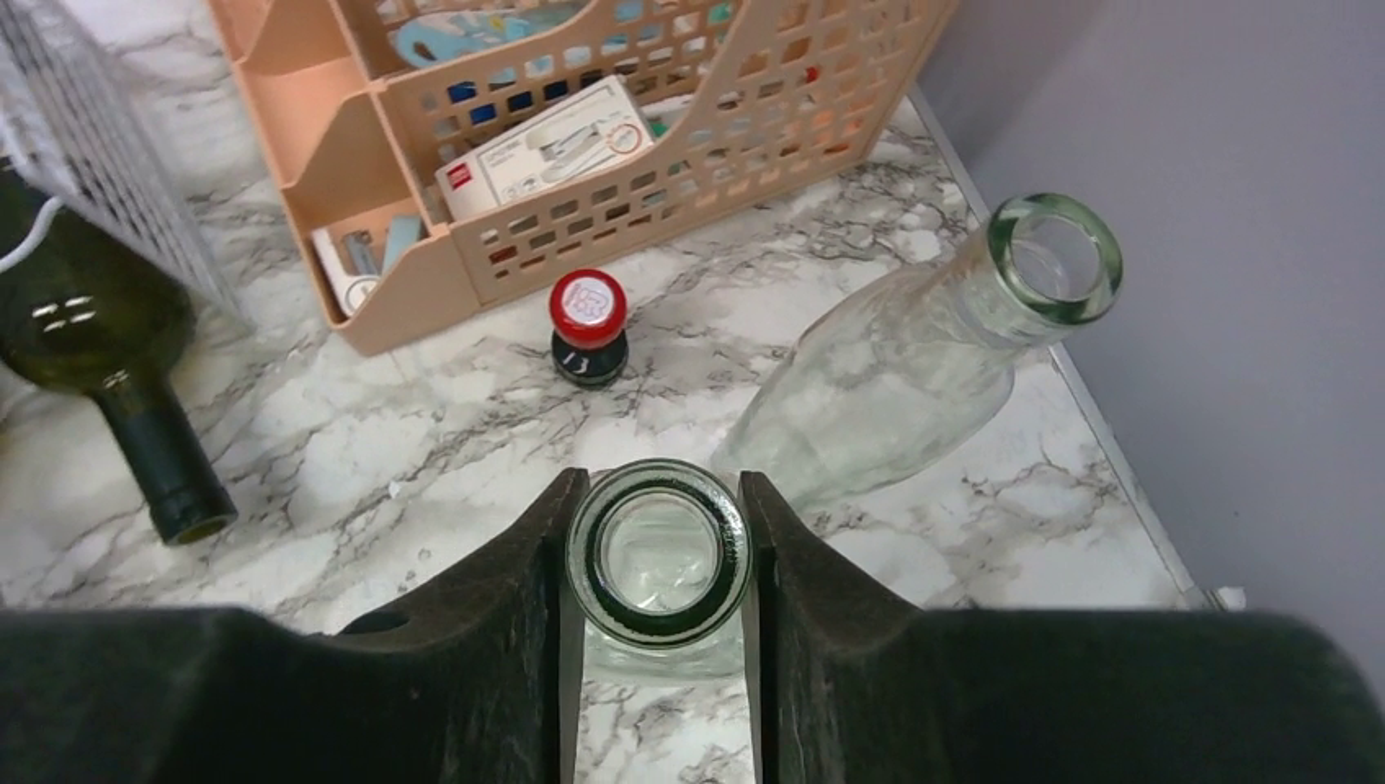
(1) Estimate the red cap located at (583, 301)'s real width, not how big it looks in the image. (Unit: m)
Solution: 0.034 metres
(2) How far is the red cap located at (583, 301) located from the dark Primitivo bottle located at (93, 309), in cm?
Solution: 20.8 centimetres
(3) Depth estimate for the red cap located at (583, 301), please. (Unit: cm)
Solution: 31.8 centimetres
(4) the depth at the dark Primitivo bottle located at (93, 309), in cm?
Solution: 29.9 centimetres
